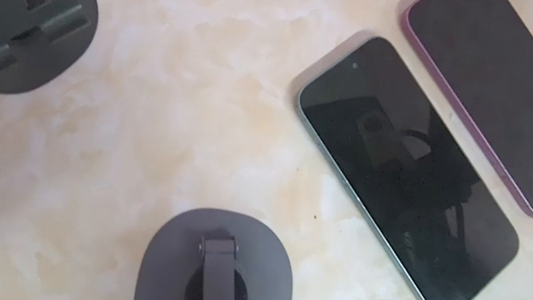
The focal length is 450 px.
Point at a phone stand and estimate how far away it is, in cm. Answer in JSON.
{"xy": [213, 287], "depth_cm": 22.5}
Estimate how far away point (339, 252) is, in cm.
25.5
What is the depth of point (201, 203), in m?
0.25
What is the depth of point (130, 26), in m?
0.26
